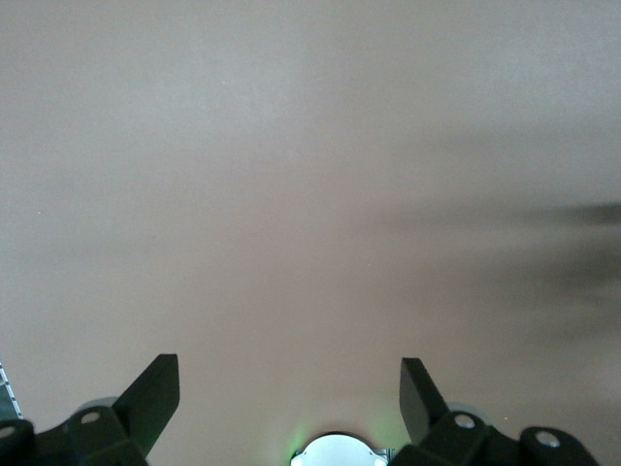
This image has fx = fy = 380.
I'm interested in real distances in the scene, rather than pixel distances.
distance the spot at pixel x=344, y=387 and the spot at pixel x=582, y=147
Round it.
approx 53 cm
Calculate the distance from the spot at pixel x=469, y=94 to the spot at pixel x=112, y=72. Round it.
That's roughly 51 cm.
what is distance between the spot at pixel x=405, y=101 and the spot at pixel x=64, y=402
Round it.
~83 cm
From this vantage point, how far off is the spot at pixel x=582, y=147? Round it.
Somewhere near 52 cm.
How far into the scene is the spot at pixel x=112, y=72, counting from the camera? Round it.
I'd say 54 cm.
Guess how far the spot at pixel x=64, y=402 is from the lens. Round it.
Maybe 73 cm.
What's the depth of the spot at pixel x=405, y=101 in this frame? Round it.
52 cm or so.
